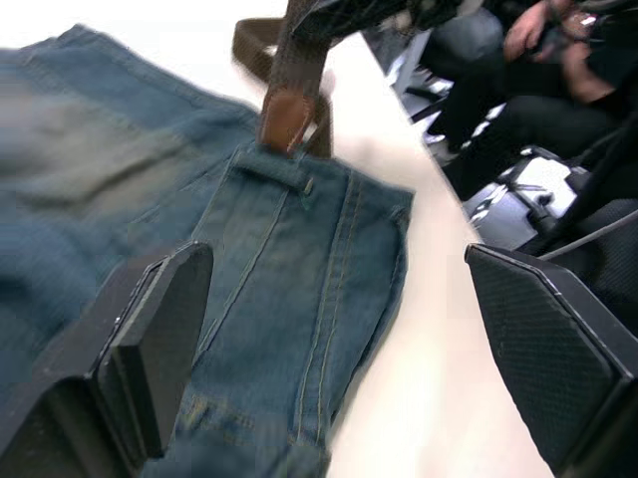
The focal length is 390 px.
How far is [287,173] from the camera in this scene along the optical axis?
268mm

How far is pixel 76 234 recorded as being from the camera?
0.685 feet

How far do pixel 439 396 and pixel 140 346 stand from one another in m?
0.175

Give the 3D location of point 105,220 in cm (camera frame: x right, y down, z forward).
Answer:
(-12.2, -1.0, 22.3)

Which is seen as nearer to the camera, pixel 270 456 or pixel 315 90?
pixel 270 456

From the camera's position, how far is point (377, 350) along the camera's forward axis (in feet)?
0.684

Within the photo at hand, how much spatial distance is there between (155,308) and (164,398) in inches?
0.65

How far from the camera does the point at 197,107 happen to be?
329 millimetres

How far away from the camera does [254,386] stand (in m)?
0.180

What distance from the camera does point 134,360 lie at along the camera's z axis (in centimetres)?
6.0

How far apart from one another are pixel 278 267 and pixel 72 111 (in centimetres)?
21.2

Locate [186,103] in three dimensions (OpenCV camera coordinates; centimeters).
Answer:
(-11.2, -11.4, 33.2)

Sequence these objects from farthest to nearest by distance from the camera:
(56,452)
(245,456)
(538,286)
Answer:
(245,456) → (538,286) → (56,452)

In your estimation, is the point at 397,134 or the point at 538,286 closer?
the point at 538,286

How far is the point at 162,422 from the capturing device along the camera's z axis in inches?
2.62

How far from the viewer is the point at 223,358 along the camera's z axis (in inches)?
7.22

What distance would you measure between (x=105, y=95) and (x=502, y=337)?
0.347 m
